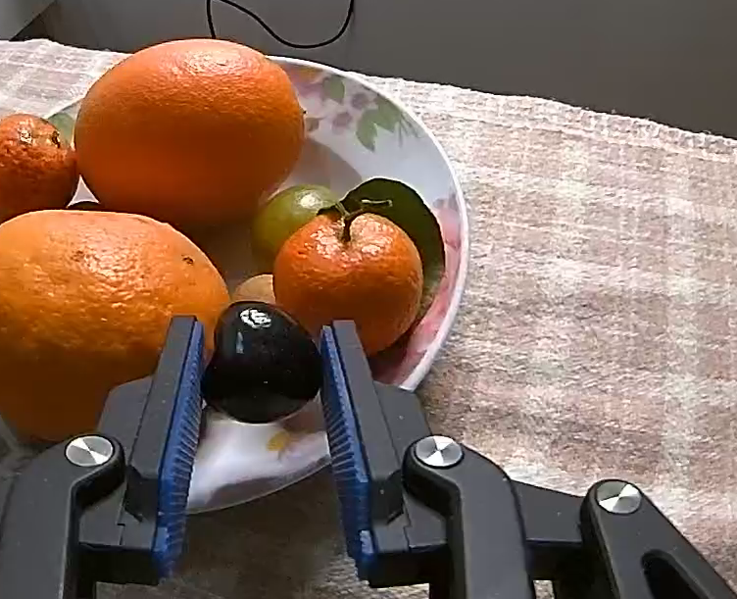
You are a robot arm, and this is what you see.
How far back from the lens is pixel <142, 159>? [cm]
Depth: 16.7 centimeters.
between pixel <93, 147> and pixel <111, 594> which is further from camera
Pixel <93, 147> is farther.
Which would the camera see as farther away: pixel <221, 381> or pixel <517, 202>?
Pixel <517, 202> is further away.
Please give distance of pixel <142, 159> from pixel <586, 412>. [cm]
Around 15.4 centimeters.
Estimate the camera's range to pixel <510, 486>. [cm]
8.0 centimeters.
